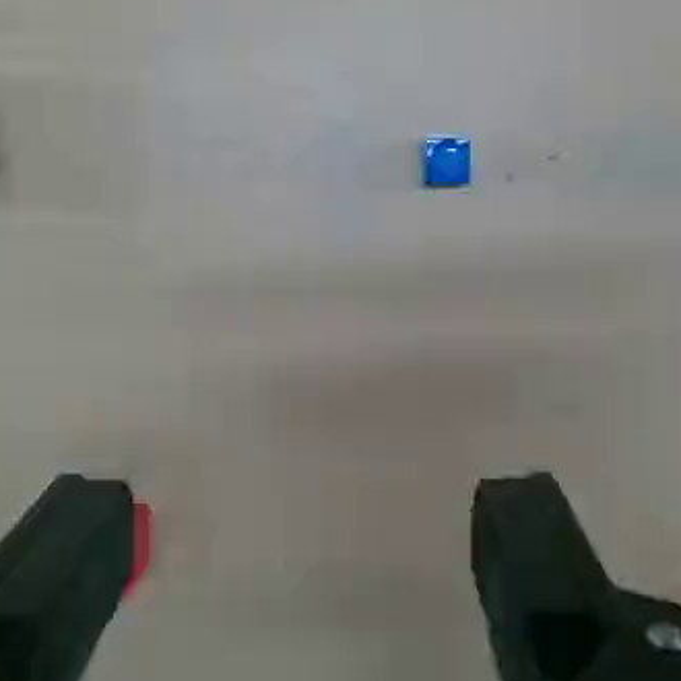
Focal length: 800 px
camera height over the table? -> Approximately 57.8 cm.
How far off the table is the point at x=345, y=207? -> Approximately 0.0 cm.
